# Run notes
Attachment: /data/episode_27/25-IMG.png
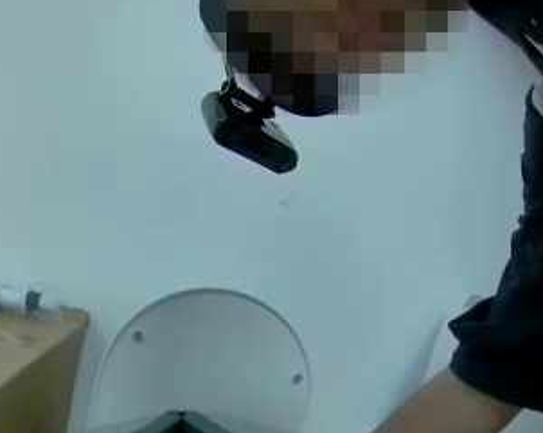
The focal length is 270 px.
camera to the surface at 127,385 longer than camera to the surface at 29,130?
Nope
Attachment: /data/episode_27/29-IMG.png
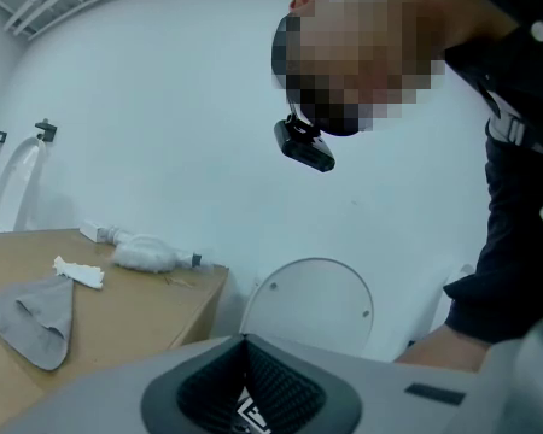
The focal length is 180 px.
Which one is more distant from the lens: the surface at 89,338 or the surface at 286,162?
surface at 286,162
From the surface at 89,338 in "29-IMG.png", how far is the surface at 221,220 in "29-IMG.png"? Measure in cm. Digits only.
52.3
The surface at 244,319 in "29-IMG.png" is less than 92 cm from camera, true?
Yep
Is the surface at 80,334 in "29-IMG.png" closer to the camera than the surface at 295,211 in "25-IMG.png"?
Yep
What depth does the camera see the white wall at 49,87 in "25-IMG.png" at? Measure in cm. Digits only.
51.9
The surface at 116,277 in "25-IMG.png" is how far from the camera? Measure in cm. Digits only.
51.0
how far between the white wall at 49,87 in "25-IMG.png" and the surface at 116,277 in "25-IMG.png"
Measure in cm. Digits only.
51.9
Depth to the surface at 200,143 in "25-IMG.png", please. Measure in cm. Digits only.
62.1
